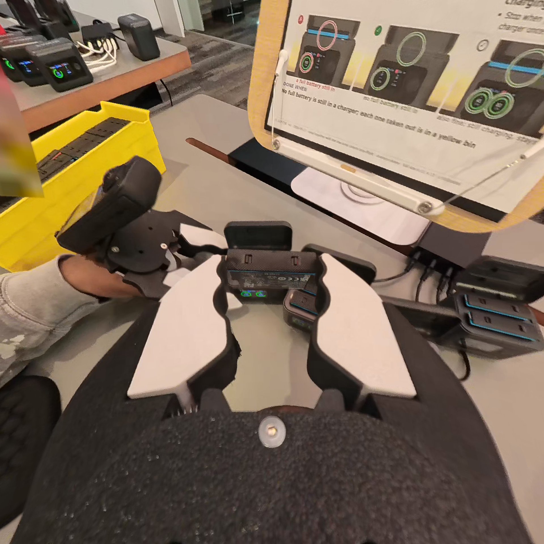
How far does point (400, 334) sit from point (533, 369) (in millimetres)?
298

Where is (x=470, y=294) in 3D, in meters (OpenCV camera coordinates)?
(0.198, 0.022, 0.228)

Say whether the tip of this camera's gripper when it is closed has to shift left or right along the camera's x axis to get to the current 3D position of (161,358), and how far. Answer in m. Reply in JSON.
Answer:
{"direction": "left", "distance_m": 0.034}

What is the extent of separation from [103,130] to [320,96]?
0.35 m

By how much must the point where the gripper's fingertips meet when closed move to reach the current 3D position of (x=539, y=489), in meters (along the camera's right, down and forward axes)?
(0.228, 0.194, 0.051)

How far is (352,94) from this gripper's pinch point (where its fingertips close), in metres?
0.22

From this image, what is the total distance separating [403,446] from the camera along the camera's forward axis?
0.155ft

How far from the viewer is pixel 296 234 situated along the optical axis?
1.160 feet

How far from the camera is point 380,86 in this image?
22.3 centimetres

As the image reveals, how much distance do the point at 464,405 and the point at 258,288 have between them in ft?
0.70

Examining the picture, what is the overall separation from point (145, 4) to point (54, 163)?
4389 mm

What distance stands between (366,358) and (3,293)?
12.63 inches

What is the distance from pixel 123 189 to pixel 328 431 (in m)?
0.17

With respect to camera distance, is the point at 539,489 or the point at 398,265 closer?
the point at 539,489

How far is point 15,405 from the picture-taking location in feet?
0.75

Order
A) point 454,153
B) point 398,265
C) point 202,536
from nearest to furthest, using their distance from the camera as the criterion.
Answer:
point 202,536 < point 454,153 < point 398,265

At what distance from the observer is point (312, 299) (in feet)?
0.78

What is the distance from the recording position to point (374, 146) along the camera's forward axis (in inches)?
9.55

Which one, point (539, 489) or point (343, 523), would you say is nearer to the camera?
point (343, 523)

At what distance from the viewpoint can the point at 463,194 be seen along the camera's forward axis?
215 mm

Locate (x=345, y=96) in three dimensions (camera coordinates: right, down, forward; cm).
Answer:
(7.8, -18.7, 24.2)

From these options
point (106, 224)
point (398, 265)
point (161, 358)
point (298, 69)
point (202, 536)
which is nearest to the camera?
point (202, 536)

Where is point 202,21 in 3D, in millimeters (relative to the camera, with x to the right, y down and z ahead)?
(-948, -3423, 3125)

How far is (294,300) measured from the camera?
236 millimetres

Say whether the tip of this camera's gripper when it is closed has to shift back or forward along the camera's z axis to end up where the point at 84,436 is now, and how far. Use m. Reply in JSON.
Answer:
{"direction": "back", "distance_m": 0.092}

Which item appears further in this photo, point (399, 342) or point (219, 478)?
point (399, 342)

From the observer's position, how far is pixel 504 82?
0.586ft
